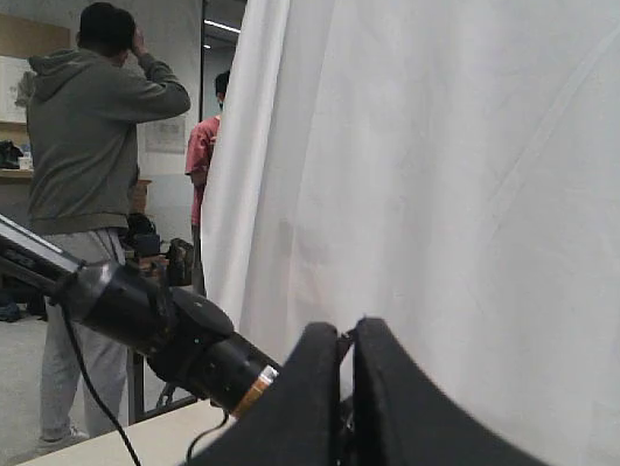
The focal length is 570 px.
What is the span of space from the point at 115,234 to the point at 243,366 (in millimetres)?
1592

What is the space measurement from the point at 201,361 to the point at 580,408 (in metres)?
0.50

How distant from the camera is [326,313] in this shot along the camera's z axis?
97.5 cm

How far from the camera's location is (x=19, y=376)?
300.0 centimetres

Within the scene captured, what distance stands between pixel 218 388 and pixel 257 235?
54.3 cm

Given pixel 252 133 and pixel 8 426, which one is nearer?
pixel 252 133

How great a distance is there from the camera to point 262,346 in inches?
42.19

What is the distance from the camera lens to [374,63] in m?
0.88

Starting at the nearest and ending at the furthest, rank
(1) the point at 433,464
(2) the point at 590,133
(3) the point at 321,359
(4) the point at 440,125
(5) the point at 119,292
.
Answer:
(1) the point at 433,464
(3) the point at 321,359
(5) the point at 119,292
(2) the point at 590,133
(4) the point at 440,125

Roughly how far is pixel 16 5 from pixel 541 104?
443.5 cm

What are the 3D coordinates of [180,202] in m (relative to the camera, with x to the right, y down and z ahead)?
(-1.188, -0.279, 5.312)

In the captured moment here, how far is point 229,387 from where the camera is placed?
1.653 ft

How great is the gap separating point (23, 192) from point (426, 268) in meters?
4.19

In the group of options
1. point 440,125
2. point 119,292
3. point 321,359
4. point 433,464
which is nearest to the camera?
point 433,464

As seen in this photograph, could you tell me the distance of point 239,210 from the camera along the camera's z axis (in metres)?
0.99

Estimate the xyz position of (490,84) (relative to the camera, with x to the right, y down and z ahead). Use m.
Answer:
(0.247, -0.202, 0.781)

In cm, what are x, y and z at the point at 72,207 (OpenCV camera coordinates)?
(-75.8, -8.3, 187.3)

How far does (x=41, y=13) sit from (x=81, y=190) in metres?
3.09

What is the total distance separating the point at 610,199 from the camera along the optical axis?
696mm

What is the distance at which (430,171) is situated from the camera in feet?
2.76

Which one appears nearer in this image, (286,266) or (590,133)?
(590,133)

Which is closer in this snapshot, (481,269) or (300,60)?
(481,269)

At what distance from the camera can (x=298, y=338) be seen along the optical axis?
1.02 metres
